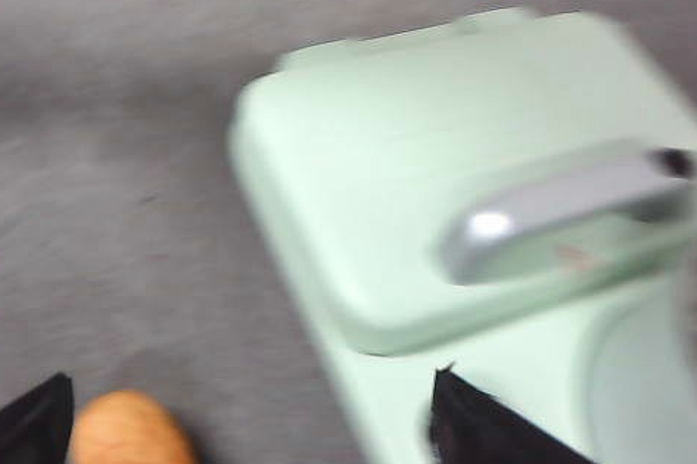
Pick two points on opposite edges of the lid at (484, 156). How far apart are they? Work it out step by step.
Actual size: about 25.1 cm
Edges: (271, 230), (675, 91)
Size in the image = sqrt((675 - 271)^2 + (230 - 91)^2) = 427 px
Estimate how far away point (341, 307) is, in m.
0.302
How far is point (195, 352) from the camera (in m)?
0.370
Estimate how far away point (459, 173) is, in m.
0.333
